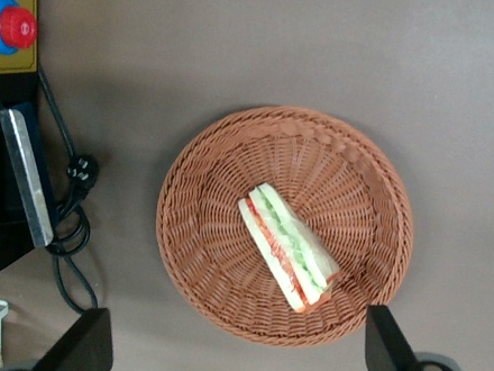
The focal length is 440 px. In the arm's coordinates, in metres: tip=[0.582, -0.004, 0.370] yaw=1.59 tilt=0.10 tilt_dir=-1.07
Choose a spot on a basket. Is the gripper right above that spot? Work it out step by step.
Basket: pixel (335, 178)
Going straight down, the gripper lands at: (309, 147)
Offset right in the image ≈ 0.030 m
Offset up in the image ≈ -0.036 m
Image right, in the arm's axes = (cos(yaw), sin(yaw)) = (cos(1.59), sin(1.59)) = (-0.019, 1.000)
Image up, in the arm's axes = (-sin(yaw), cos(yaw)) = (-1.000, -0.019)
Move = offset right × image right + offset up × image up = 0.030 × (-0.019, 1.000) + (-0.036) × (-1.000, -0.019) = (0.035, 0.031) m
Target = tip + move = (0.582, -0.004) + (0.035, 0.031) = (0.617, 0.027) m
Length of the move = √(0.035² + 0.031²) = 0.047 m
Lined up (within 0.02 m)? 0.047 ≥ 0.02, so no
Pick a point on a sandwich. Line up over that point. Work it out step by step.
Sandwich: pixel (303, 268)
Going straight down, the gripper lands at: (309, 147)
Offset right in the image ≈ -0.001 m
Offset up in the image ≈ -0.109 m
Image right, in the arm's axes = (cos(yaw), sin(yaw)) = (cos(1.59), sin(1.59)) = (-0.019, 1.000)
Image up, in the arm's axes = (-sin(yaw), cos(yaw)) = (-1.000, -0.019)
Move = offset right × image right + offset up × image up = -0.001 × (-0.019, 1.000) + (-0.109) × (-1.000, -0.019) = (0.109, 0.001) m
Target = tip + move = (0.582, -0.004) + (0.109, 0.001) = (0.691, -0.003) m
Length of the move = √(0.109² + 0.001²) = 0.109 m
Lined up before moving (within 0.02 m)? 0.109 ≥ 0.02, so no
